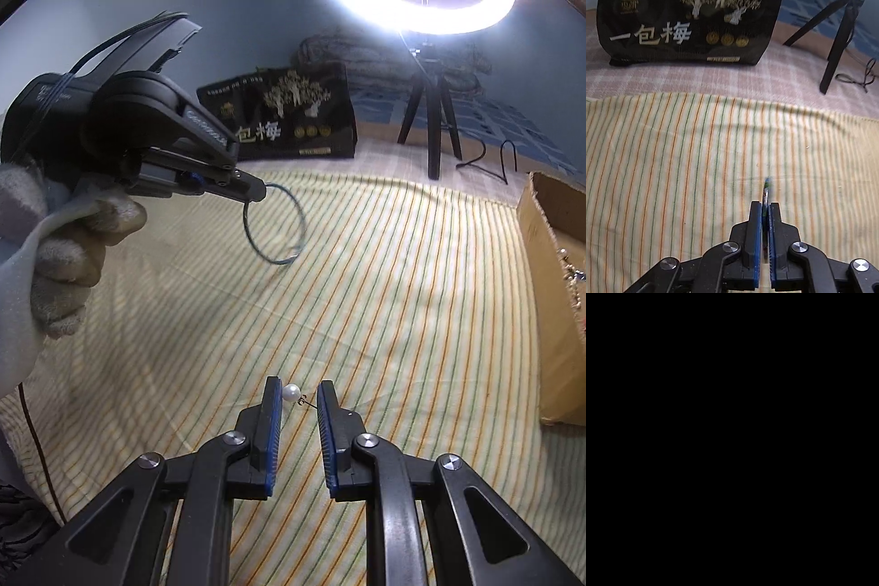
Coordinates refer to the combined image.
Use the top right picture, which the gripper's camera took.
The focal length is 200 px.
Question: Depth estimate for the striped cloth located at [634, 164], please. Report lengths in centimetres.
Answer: 18.3cm

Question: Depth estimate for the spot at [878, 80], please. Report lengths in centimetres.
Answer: 37.7cm

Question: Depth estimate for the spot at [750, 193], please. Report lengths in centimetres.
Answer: 19.2cm

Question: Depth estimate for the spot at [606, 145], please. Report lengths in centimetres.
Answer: 18.3cm

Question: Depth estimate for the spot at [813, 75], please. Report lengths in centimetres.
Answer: 31.2cm

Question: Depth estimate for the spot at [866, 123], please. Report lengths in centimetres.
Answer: 28.0cm

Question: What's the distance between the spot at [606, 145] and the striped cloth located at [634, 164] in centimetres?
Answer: 4.2cm

